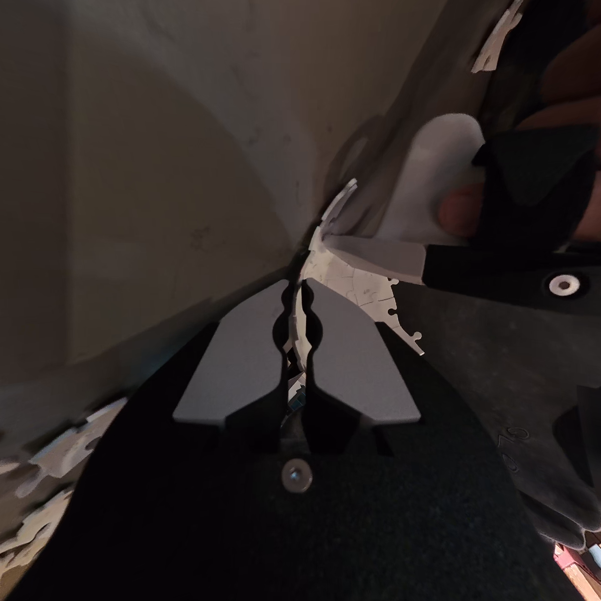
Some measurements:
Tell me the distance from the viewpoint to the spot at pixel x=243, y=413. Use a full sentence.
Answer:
Seen from the camera, the spot at pixel x=243, y=413 lies at a depth of 64 mm.
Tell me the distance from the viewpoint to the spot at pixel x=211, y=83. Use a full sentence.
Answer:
Seen from the camera, the spot at pixel x=211, y=83 lies at a depth of 45 mm.
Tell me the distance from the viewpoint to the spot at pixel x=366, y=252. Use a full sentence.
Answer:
Seen from the camera, the spot at pixel x=366, y=252 lies at a depth of 109 mm.
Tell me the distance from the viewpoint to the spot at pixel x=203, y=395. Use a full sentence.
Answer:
Seen from the camera, the spot at pixel x=203, y=395 lies at a depth of 68 mm.
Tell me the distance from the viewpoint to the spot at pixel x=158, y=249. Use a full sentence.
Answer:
Seen from the camera, the spot at pixel x=158, y=249 lies at a depth of 61 mm.
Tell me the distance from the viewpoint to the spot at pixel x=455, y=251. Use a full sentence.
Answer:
Seen from the camera, the spot at pixel x=455, y=251 lies at a depth of 86 mm.
